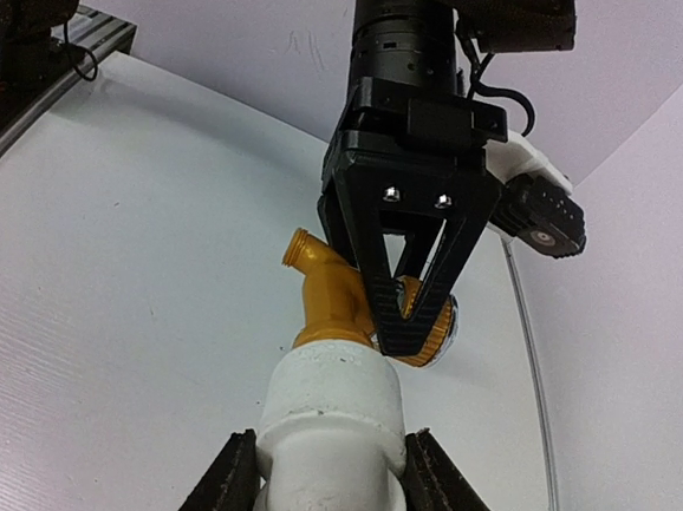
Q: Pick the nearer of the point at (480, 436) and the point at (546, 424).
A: The point at (480, 436)
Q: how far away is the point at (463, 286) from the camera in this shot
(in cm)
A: 55.8 cm
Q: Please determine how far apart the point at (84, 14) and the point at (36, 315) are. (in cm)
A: 46.3 cm
